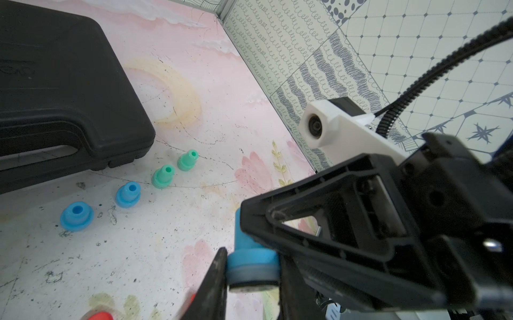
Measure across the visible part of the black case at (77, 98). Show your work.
Physical size ≈ 19.4 cm
Edges: (77, 15), (77, 171)
Apparent size = 171 − 15 = 156 px
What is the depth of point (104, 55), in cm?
23.5
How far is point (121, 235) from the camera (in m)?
0.220
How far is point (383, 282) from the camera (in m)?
0.068
